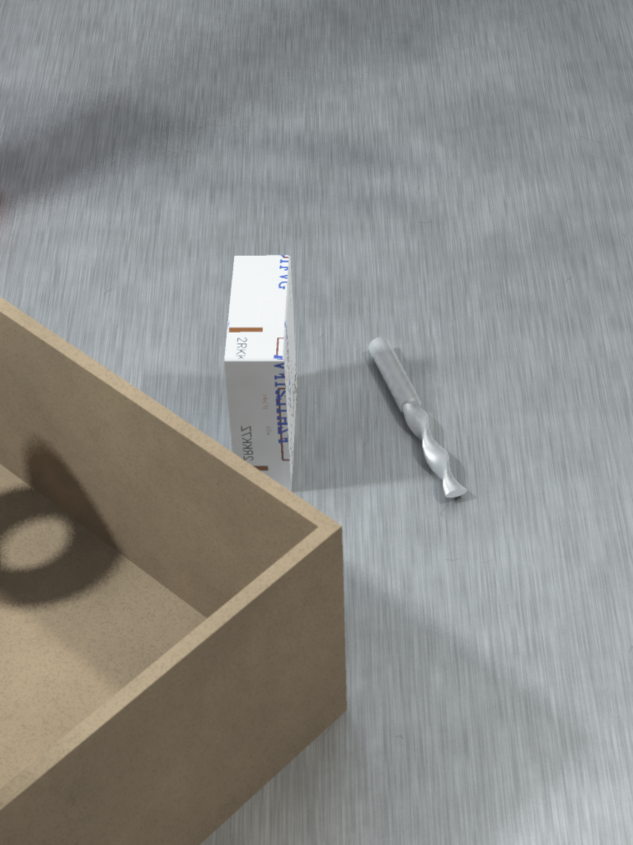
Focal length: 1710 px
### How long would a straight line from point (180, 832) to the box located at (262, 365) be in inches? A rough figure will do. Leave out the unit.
8

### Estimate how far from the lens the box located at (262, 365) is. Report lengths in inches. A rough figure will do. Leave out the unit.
31

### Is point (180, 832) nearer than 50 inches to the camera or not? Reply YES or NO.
YES.

